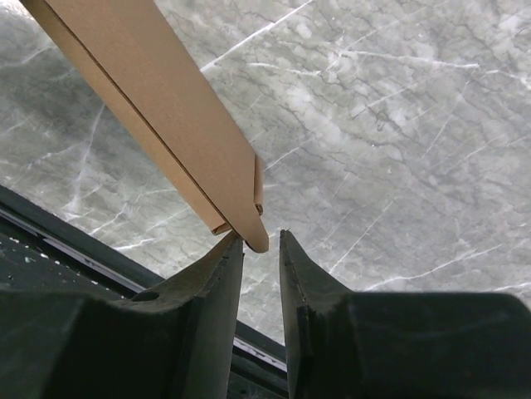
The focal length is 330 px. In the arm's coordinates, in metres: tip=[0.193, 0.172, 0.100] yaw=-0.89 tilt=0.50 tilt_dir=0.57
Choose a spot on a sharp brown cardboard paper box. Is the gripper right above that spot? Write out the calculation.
Sharp brown cardboard paper box: pixel (120, 43)
Where the gripper would land: (259, 238)
Error right in the picture ≈ -0.045 m
Error up in the picture ≈ 0.081 m
Picture right, in the arm's axes = (cos(yaw), sin(yaw)) = (cos(-0.89), sin(-0.89)) = (0.629, -0.777)
Picture up, in the arm's axes = (-sin(yaw), cos(yaw)) = (0.777, 0.629)
Move = error right × picture right + error up × picture up = -0.045 × (0.629, -0.777) + 0.081 × (0.777, 0.629) = (0.035, 0.086) m
Target = tip + move = (0.193, 0.172) + (0.035, 0.086) = (0.228, 0.258) m
Distance to move = √(0.035² + 0.086²) = 0.093 m
Lined up (within 0.02 m)? 0.093 ≥ 0.02, so no
